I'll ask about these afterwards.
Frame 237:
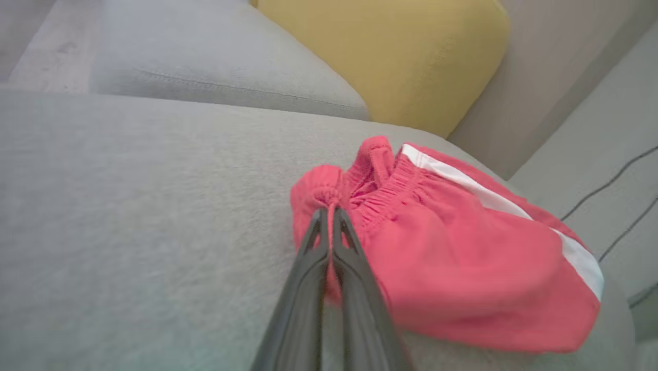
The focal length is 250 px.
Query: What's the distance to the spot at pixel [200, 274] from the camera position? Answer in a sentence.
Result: The camera is 12.9 cm from the spot at pixel [200, 274].
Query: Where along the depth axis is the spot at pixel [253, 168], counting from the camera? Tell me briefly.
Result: 21.9 cm, roughly.
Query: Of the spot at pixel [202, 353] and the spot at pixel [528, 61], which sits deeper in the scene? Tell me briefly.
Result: the spot at pixel [528, 61]
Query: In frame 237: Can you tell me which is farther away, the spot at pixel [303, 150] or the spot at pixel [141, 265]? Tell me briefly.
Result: Farther: the spot at pixel [303, 150]
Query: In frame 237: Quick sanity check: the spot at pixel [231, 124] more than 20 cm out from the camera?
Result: yes
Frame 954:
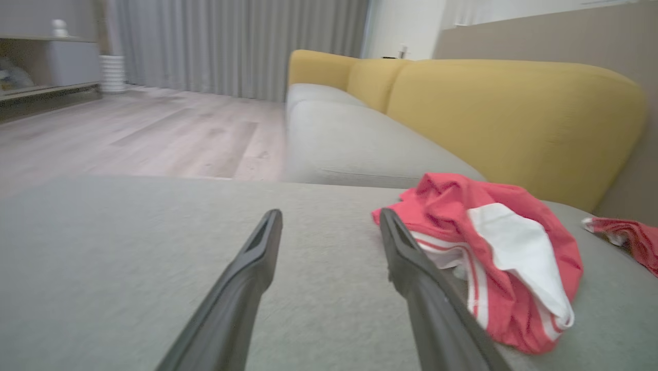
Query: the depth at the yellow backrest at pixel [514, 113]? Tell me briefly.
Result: Roughly 71.2 cm.
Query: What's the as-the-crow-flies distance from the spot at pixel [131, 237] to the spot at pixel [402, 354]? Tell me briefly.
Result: ~26.6 cm
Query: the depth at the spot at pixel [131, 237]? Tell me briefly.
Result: 24.2 cm or so.
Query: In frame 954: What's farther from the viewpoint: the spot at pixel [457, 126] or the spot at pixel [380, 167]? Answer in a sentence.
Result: The spot at pixel [457, 126] is the farther one.
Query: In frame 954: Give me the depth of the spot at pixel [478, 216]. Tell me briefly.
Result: Close to 23.7 cm.
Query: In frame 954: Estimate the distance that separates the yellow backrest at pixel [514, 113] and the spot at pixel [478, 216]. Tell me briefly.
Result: Estimated: 66.8 cm.
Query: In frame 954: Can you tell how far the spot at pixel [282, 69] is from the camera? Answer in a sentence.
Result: I'd estimate 324.8 cm.
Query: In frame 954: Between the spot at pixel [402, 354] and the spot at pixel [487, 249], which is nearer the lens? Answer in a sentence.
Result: That would be the spot at pixel [402, 354].
